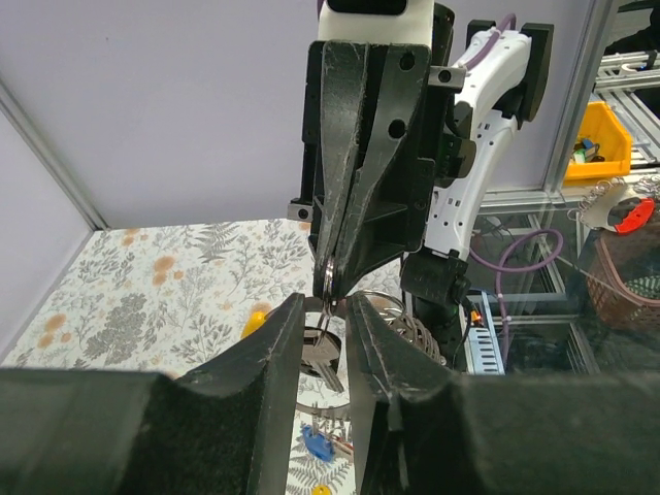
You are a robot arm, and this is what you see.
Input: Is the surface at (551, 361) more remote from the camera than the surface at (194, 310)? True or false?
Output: False
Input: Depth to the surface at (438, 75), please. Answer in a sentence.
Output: The surface at (438, 75) lies at roughly 198 mm from the camera.
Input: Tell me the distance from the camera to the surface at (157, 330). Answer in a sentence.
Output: In camera coordinates, the surface at (157, 330) has a depth of 698 mm.
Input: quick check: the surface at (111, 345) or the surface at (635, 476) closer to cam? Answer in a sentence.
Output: Looking at the surface at (111, 345) and the surface at (635, 476), what sits nearer the lens is the surface at (635, 476).
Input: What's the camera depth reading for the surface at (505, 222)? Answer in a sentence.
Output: The surface at (505, 222) sits 772 mm from the camera.
